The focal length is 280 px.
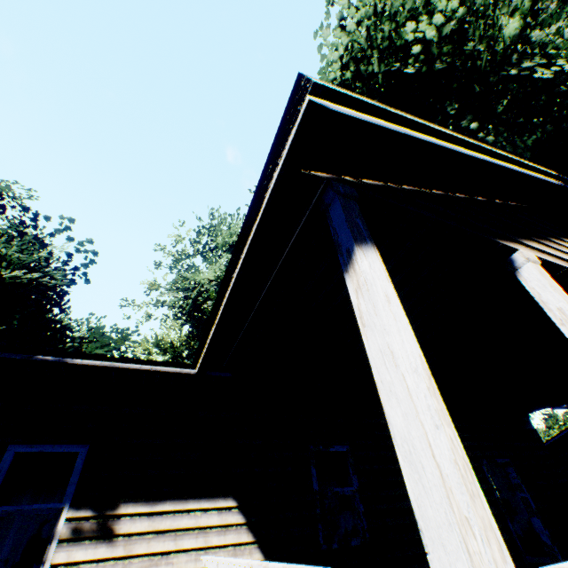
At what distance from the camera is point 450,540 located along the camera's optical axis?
992 millimetres

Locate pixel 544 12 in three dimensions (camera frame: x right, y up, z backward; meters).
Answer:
(7.09, 7.38, -7.73)

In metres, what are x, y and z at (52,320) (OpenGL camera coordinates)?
(-23.52, -3.75, -28.89)

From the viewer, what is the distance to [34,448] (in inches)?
170

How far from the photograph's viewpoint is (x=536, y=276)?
3.08 m

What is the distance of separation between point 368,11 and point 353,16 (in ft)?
2.03

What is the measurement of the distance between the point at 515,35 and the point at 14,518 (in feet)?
67.4

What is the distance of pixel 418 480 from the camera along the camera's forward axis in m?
1.15

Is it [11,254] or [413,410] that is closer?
[413,410]

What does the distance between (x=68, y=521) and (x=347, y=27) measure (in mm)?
12020

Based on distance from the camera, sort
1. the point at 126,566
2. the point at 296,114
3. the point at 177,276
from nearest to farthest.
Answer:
the point at 296,114
the point at 126,566
the point at 177,276

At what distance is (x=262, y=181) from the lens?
2.35m

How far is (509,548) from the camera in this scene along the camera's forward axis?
6203 mm

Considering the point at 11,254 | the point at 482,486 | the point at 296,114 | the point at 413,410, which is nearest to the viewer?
the point at 413,410

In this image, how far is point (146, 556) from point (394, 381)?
503 cm

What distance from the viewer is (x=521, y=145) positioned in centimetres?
778

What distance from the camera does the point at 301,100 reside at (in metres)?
1.91

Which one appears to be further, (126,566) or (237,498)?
(237,498)

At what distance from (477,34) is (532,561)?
45.0 ft

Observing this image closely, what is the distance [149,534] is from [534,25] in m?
14.8

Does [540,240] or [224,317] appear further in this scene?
[540,240]

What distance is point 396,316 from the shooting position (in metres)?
1.60

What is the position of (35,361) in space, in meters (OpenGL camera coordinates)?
(-3.55, -1.11, -4.05)
